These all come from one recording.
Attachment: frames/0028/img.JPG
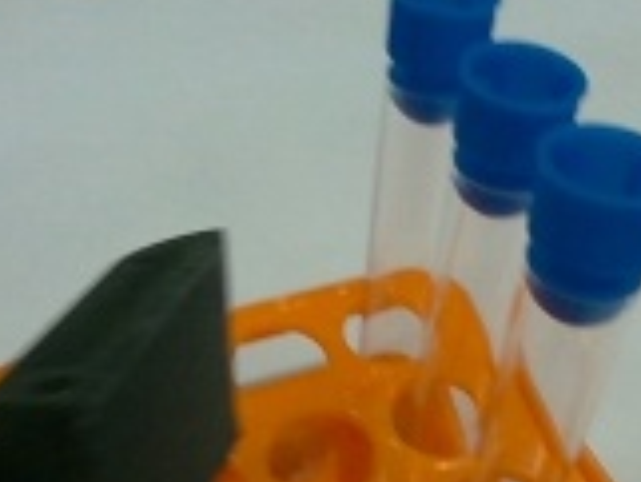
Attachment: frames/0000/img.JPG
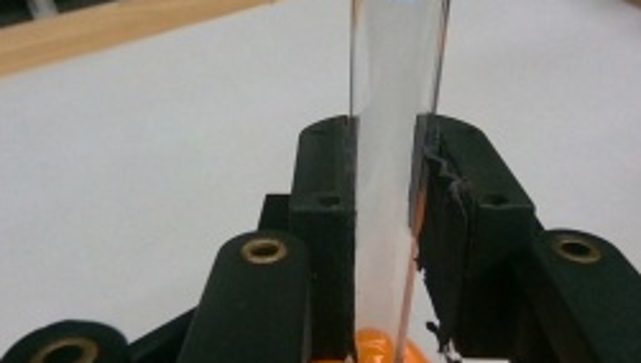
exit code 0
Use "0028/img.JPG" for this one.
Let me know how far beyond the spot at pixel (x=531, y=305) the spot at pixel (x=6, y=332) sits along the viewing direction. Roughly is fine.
roughly 5 in
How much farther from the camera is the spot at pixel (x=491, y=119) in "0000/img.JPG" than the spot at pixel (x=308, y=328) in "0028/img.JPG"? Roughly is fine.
5 in
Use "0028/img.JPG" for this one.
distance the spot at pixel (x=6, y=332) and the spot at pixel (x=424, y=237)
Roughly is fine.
roughly 5 in
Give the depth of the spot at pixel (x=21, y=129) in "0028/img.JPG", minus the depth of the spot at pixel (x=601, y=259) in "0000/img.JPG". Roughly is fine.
9 in
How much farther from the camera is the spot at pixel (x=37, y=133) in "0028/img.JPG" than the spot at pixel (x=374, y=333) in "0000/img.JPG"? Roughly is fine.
8 in
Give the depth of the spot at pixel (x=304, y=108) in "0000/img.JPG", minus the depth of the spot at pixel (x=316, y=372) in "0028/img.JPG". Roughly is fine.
6 in
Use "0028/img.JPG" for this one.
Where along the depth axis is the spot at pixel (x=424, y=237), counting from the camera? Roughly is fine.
roughly 6 in
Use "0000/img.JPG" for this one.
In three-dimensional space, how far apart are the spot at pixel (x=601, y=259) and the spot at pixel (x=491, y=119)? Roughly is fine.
roughly 9 in
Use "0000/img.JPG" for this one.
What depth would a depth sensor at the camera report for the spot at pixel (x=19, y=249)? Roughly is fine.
roughly 9 in
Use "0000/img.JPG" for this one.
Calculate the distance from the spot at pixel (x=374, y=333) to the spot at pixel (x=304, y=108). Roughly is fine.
roughly 8 in
